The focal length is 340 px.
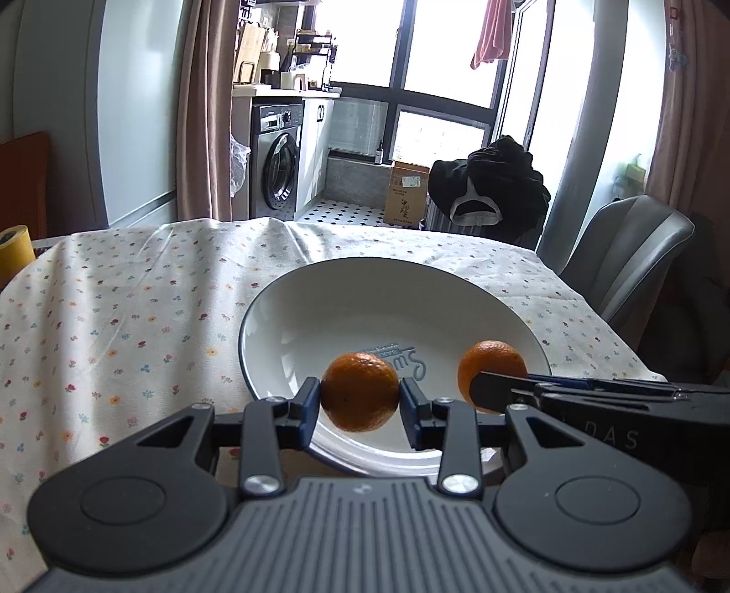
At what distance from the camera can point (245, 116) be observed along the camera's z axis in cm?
126.0

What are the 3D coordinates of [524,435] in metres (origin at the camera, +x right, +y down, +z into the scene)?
(0.042, 0.033, 0.074)

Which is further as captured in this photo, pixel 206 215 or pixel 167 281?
pixel 206 215

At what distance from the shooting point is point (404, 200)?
7.637ft

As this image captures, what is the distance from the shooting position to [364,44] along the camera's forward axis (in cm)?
212.9

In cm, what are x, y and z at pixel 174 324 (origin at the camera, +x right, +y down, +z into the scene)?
(-14.8, 1.6, 24.1)

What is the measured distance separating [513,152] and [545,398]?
118.9cm

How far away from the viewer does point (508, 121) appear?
200.4 centimetres

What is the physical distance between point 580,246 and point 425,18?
7.103 ft

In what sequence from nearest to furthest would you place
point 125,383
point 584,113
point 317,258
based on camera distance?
1. point 125,383
2. point 317,258
3. point 584,113

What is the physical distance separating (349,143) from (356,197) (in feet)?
1.561

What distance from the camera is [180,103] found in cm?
81.9

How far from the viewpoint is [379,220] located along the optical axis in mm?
2490

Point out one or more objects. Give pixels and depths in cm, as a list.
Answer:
- orange (361, 392): 13.6 cm

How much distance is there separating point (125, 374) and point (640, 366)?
480 millimetres

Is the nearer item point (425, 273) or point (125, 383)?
point (125, 383)

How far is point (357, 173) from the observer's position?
2609 mm

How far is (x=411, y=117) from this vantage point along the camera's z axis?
7.923ft
